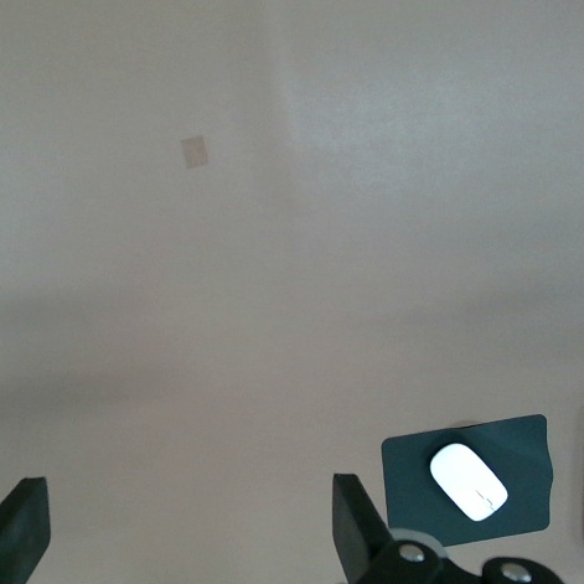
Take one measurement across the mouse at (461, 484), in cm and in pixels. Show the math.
Physical size ≈ 5.7 cm
Opposite edges: (449, 496), (485, 464)
Apparent size = √((485 - 449)² + (496 - 464)²) = 48 px
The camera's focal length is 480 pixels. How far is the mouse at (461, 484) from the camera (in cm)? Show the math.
Distance from the camera = focal length × physical size / apparent size = 480 × 5.7 / 48 = 57.0 cm
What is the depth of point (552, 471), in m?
0.59
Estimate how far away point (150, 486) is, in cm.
56.8
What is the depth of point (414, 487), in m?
0.58
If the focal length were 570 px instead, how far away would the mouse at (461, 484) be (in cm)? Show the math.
Distance from the camera = focal length × physical size / apparent size = 570 × 5.7 / 48 = 67.7 cm
